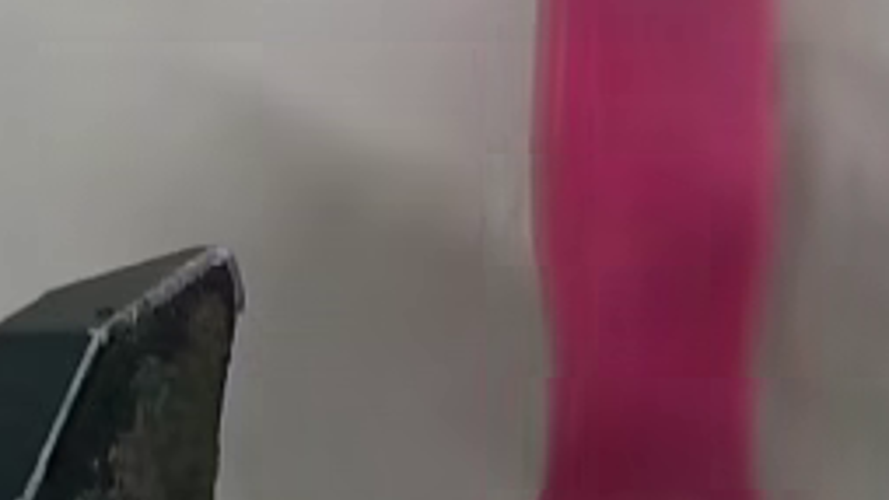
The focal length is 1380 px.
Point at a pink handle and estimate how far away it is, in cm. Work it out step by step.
Position in the image: (656, 68)
Edges: (538, 82), (780, 89)
Span in pixels = sqrt((780 - 538)**2 + (89 - 82)**2) = 242 px
Real span ~ 1.9 cm
Depth = focal length * real span / span in pixels = 1380 * 1.9 / 242 = 10.8 cm
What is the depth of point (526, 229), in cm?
11.8
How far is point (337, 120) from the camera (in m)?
0.12
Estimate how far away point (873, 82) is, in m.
0.12
